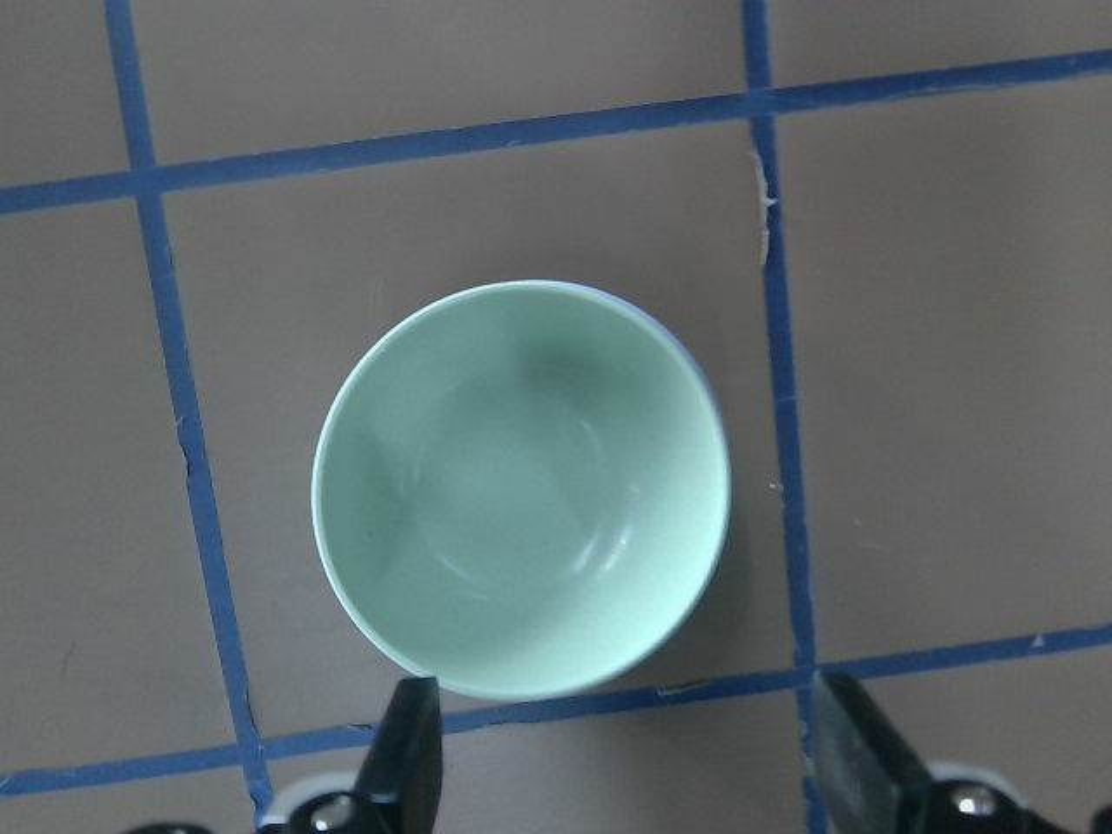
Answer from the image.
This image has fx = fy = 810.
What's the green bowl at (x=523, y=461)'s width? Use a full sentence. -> The width of the green bowl at (x=523, y=461) is 14.0 centimetres.
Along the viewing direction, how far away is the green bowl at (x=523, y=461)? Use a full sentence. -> From the viewpoint of this photo, the green bowl at (x=523, y=461) is 31.9 centimetres away.
